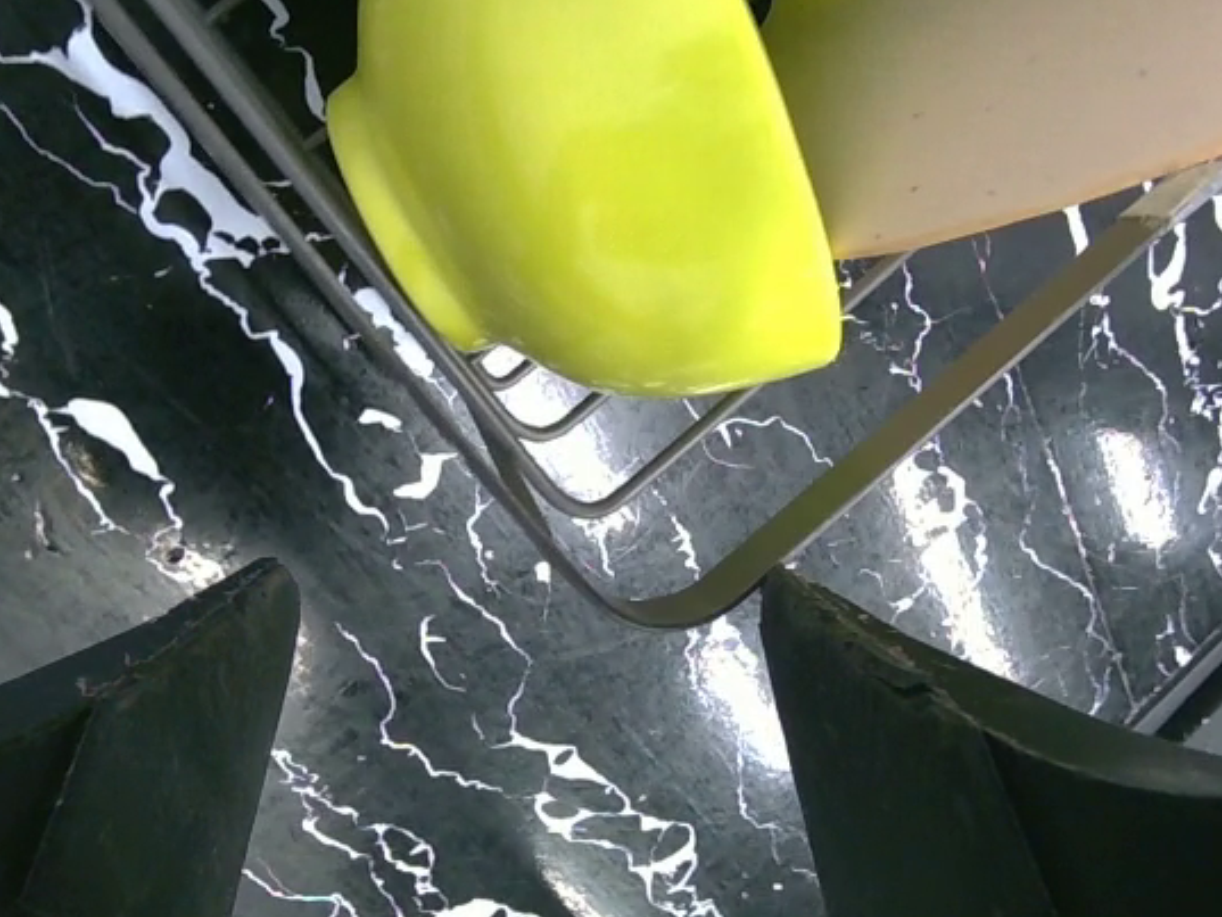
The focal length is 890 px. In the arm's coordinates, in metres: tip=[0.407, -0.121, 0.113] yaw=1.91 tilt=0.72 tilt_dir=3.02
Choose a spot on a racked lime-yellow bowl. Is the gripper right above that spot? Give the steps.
Racked lime-yellow bowl: at (567, 146)
Spot straight below the gripper: (398, 458)
Error right in the picture ≈ -0.003 m
Error up in the picture ≈ 0.068 m
Picture right, in the arm's axes = (cos(yaw), sin(yaw)) = (cos(1.91), sin(1.91)) = (-0.333, 0.943)
Picture up, in the arm's axes = (-sin(yaw), cos(yaw)) = (-0.943, -0.333)
Move = error right × picture right + error up × picture up = -0.003 × (-0.333, 0.943) + 0.068 × (-0.943, -0.333) = (-0.063, -0.025) m
New position = tip + move = (0.407, -0.121) + (-0.063, -0.025) = (0.344, -0.146) m
Distance to move = √((-0.063)² + (-0.025)²) = 0.068 m
Lined up (within 0.02 m)? 0.068 ≥ 0.02, so no
